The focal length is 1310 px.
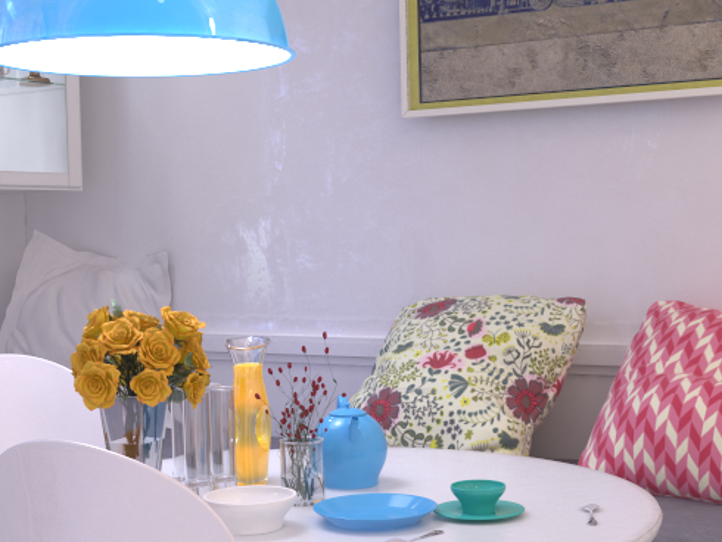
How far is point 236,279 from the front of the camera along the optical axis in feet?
13.2

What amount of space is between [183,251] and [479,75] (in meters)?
1.18

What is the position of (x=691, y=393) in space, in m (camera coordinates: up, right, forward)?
(-0.27, 0.72, 2.83)

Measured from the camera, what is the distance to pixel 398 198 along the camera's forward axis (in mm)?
3722

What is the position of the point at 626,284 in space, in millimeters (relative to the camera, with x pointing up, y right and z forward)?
(-36, 687, 3372)

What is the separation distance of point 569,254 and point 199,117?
1.31 meters

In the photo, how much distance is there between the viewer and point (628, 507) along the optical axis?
211 cm

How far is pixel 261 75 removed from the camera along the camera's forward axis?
3.96m

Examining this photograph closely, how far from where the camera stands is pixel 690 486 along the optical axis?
9.16 feet

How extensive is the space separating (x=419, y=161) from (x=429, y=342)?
632 mm

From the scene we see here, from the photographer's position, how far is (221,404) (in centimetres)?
228

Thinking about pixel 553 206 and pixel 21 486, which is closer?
pixel 21 486

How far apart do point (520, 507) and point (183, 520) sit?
28.6 inches

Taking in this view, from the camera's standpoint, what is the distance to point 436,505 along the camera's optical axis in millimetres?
2040

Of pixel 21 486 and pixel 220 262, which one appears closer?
pixel 21 486

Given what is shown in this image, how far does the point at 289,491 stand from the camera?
6.74ft

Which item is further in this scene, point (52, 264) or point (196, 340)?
point (52, 264)

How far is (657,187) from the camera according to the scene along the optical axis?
3.32 m

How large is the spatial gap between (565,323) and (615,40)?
728 mm

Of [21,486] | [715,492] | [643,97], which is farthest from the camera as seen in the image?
[643,97]

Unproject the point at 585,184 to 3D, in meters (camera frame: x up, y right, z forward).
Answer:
(0.23, 0.59, 3.42)

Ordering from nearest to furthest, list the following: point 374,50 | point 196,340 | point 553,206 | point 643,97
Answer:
point 196,340 → point 643,97 → point 553,206 → point 374,50

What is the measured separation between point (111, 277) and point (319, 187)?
0.82 metres
